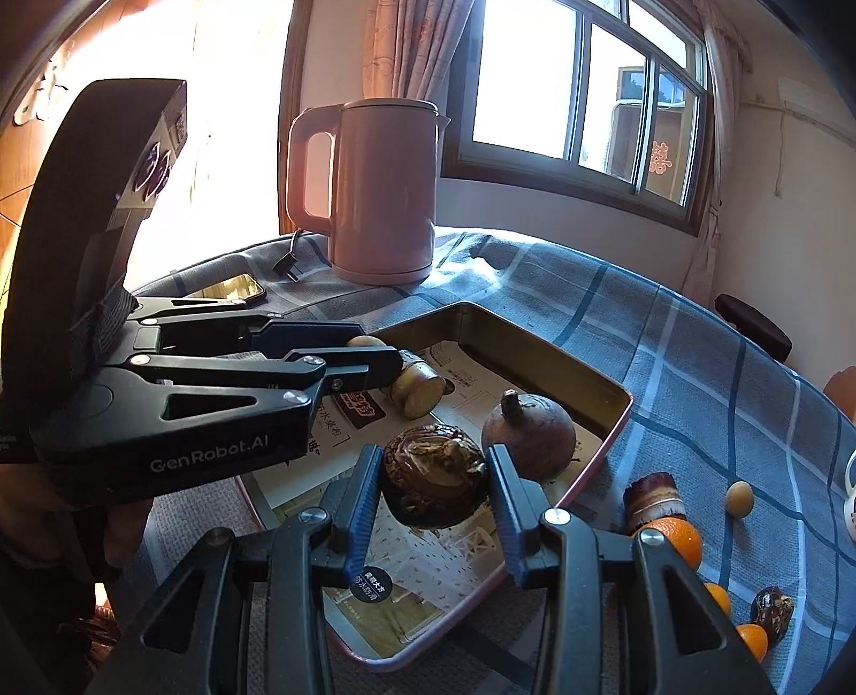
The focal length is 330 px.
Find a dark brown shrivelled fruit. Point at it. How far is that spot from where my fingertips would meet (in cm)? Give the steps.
Where the fingertips would meet: at (434, 458), depth ~ 12.9 cm
Dark brown shrivelled fruit: at (435, 484), depth ~ 10.1 cm
Forward = object depth - fingertip depth = 10.1 - 12.9 = -2.8 cm
Right of the fingertips ~ 0.0 cm
Down from the fingertips ~ 0.1 cm
Total distance = sqrt(forward**2 + right**2 + down**2) = sqrt((-2.8)**2 + 0.0**2 + 0.1**2) = 2.8 cm
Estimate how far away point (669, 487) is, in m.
0.137
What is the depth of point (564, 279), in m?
0.367
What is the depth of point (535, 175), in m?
1.089
